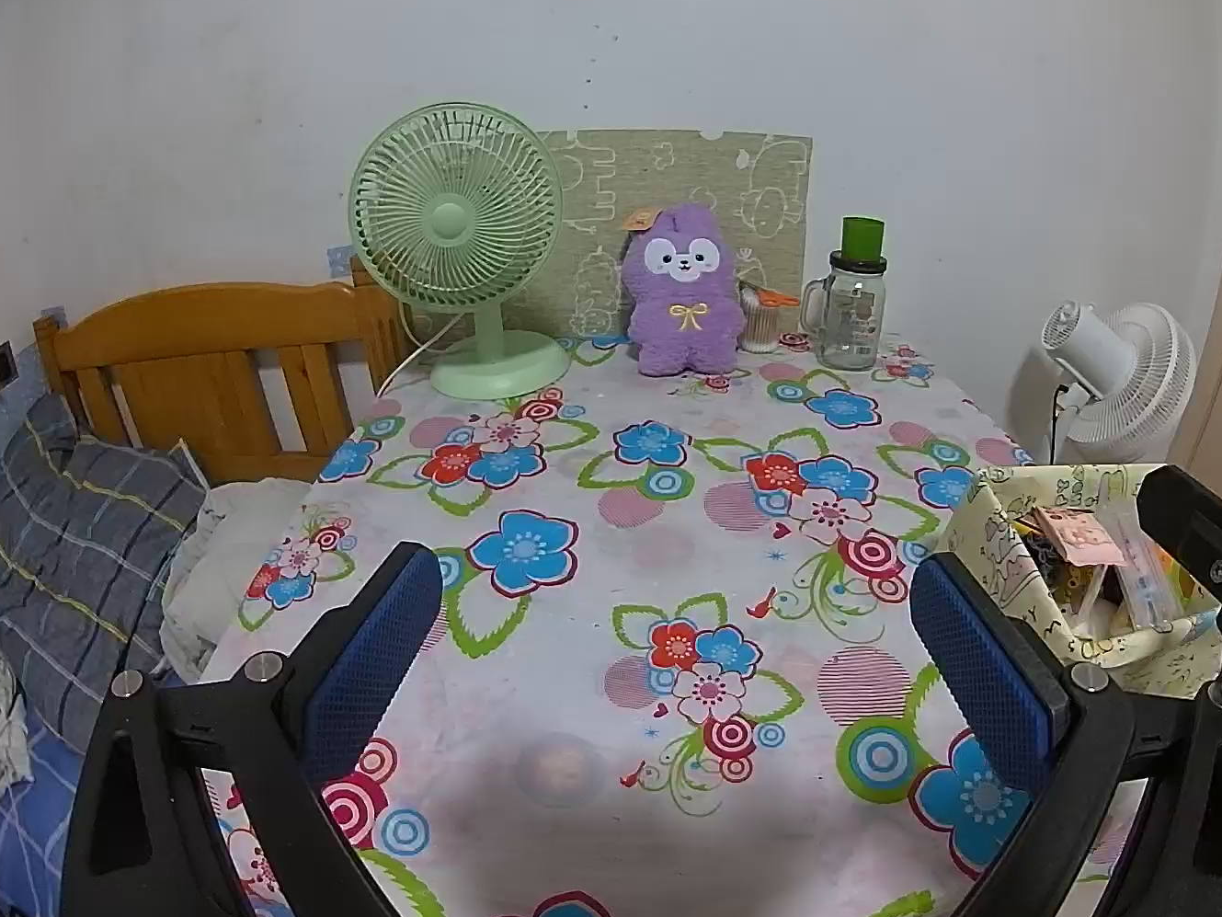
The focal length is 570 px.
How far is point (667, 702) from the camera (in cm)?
28.4
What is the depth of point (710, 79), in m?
0.653
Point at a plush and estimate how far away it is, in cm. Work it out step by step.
Pixel: (679, 280)
Edges: (632, 295), (736, 285)
Size in pixels = sqrt((736 - 632)^2 + (295 - 285)^2) = 104 px
Actual size: about 12.5 cm
Distance from the camera = focal length * actual size / size in pixels = 570 * 12.5 / 104 = 68.5 cm
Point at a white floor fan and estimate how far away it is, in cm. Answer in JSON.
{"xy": [1128, 363], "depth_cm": 67.3}
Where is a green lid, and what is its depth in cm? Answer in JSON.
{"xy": [858, 231], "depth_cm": 62.8}
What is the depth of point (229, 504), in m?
0.541
